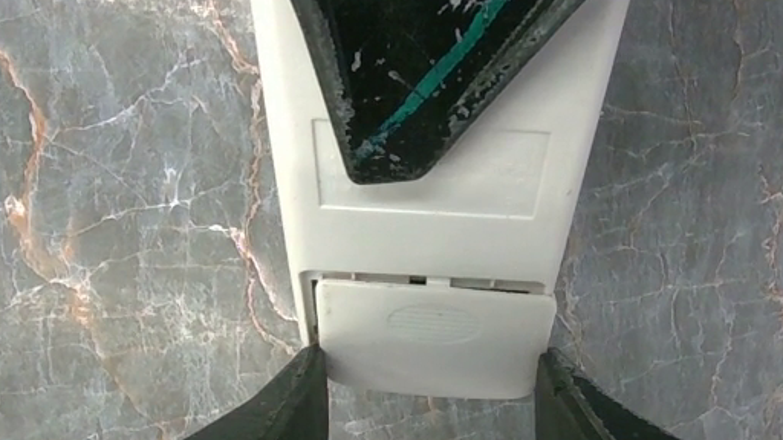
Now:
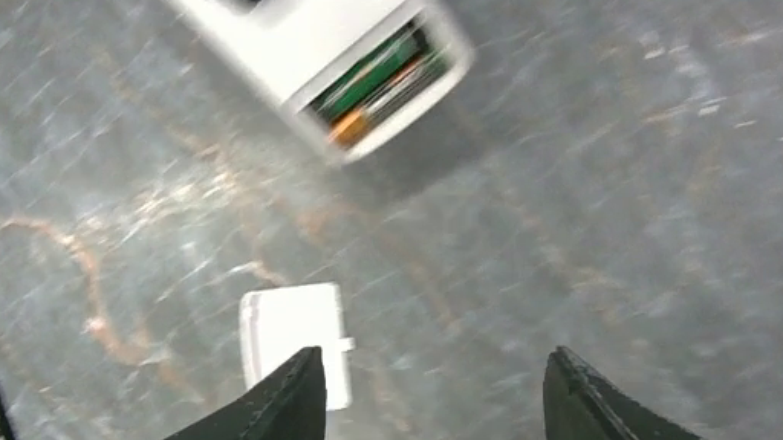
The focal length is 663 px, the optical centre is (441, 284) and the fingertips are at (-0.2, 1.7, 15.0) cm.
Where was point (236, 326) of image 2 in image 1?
[183, 292]
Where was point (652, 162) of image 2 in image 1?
[746, 346]
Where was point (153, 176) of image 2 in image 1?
[164, 65]
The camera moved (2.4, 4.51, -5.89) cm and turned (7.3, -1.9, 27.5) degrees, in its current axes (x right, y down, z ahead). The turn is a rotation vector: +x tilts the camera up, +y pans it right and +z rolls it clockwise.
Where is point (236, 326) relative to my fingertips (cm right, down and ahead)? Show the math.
Match in image 1: (183, 292)
Lens distortion: small
Without the rotation = (183, 292) rotated by (-7.3, 1.9, -27.5) degrees = (255, 488)
Parallax in y = 488 - 326 = 162 px
Pixels from centre = 488 - 284 = 204 px
Depth = (focal length * move down - pixels from centre * move ahead) / parallax = (663 * 4.51 - 204 * (-5.89)) / 162 = (2990.13 - (-1201.56)) / 162 = 4191.69 / 162 = 25.9 cm
Right of the camera = (x - centre x) * depth / focal length = (236 - 441) * 25.9 / 663 = -8.0 cm
Down from the camera = (y - centre y) * depth / focal length = (326 - 284) * 25.9 / 663 = 1.6 cm
From the fingertips = (right, down, depth) - fingertips = (-8.0, 1.6, 25.9) - (-0.2, 1.7, 15.0) = (-7.8, -0.1, 10.9) cm
Between the fingers? no
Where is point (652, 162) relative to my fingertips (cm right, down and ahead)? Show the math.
Match in image 1: (746, 346)
Lens distortion: small
Without the rotation = (746, 346) rotated by (-7.3, 1.9, -27.5) degrees = (788, 273)
Parallax in x = 788 - 652 = 136 px
Pixels from centre = 788 - 441 = 347 px
Depth = (focal length * move right - pixels from centre * move ahead) / parallax = (663 * 2.4 - 347 * (-5.89)) / 136 = (1591.2 - (-2043.83)) / 136 = 3635.03 / 136 = 26.7 cm
Right of the camera = (x - centre x) * depth / focal length = (652 - 441) * 26.7 / 663 = 8.5 cm
Down from the camera = (y - centre y) * depth / focal length = (162 - 284) * 26.7 / 663 = -4.9 cm
From the fingertips = (right, down, depth) - fingertips = (8.5, -4.9, 26.7) - (-0.2, 1.7, 15.0) = (8.7, -6.6, 11.7) cm
Between the fingers? no
